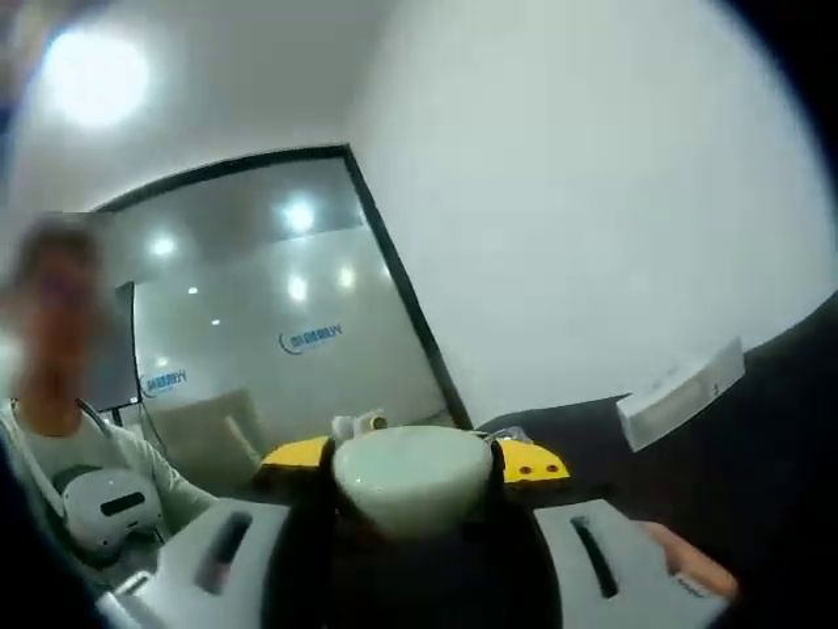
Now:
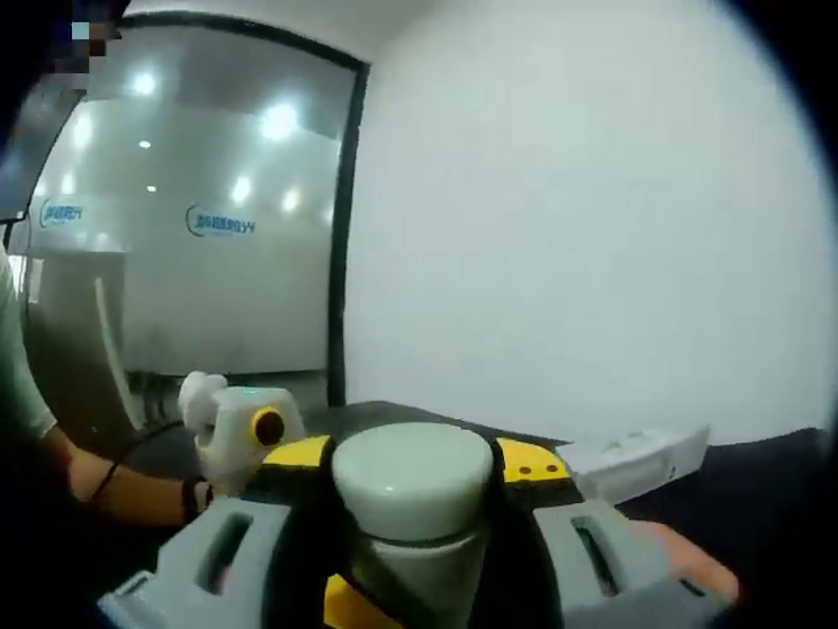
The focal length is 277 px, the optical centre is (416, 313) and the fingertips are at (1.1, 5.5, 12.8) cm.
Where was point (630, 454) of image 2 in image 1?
[666, 390]
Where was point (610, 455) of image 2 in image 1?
[653, 396]
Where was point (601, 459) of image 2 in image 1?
[645, 402]
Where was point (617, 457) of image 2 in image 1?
[656, 396]
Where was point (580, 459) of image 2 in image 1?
[631, 406]
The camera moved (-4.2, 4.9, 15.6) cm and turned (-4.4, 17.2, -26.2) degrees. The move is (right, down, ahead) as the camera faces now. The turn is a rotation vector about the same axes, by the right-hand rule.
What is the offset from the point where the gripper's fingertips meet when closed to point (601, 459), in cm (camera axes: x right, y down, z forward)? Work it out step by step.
In image 1: (645, 402)
Lens distortion: too large to triangulate
Estimated depth ≈ 22.0 cm
Right of the camera ≈ 20.2 cm
Down from the camera ≈ 16.0 cm
Offset = (right, down, depth) − fingertips = (20.2, 16.0, 22.0) − (1.1, 5.5, 12.8) = (19.1, 10.5, 9.2) cm
Between the fingers? no
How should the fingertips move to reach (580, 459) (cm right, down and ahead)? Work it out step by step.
In image 1: (631, 406)
Lens distortion: too large to triangulate
Estimated depth ≈ 23.2 cm
Right of the camera ≈ 17.9 cm
Down from the camera ≈ 16.0 cm
Offset = (right, down, depth) − fingertips = (17.9, 16.0, 23.2) − (1.1, 5.5, 12.8) = (16.8, 10.5, 10.4) cm
Between the fingers? no
